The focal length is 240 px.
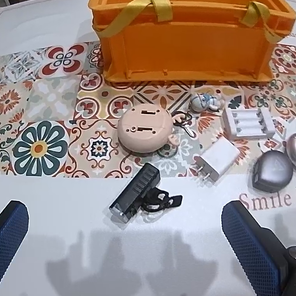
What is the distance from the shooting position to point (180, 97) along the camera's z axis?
36.7cm

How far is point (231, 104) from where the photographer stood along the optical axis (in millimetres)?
359

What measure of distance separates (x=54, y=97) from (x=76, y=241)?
23.8cm

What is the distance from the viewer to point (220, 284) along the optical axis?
0.238 m

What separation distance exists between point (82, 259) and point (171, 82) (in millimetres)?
295

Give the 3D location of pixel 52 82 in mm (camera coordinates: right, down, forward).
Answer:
(-169, -116, 392)

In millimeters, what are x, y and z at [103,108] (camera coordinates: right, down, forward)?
(-69, -60, 359)

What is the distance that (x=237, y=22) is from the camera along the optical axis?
0.894ft

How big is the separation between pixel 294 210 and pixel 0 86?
0.546 m

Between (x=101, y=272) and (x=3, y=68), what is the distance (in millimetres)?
441

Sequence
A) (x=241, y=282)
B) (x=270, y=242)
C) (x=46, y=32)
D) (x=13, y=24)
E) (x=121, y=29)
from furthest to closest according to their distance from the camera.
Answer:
1. (x=13, y=24)
2. (x=46, y=32)
3. (x=121, y=29)
4. (x=241, y=282)
5. (x=270, y=242)

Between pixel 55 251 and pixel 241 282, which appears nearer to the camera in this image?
pixel 241 282

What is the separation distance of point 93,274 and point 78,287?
0.025 meters

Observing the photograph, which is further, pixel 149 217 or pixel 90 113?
pixel 90 113

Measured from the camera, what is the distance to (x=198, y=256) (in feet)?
0.839

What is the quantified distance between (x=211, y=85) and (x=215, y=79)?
0.015 meters

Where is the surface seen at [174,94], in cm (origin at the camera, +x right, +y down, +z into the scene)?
(4.2, -8.3, 37.0)

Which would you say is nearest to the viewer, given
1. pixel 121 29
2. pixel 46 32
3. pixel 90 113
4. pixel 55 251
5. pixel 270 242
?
pixel 270 242

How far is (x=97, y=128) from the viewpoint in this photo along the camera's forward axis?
341mm

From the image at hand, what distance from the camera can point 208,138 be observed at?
33.0 cm

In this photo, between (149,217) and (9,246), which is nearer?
(9,246)

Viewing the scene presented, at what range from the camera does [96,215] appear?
281 mm

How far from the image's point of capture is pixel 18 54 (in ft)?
1.456
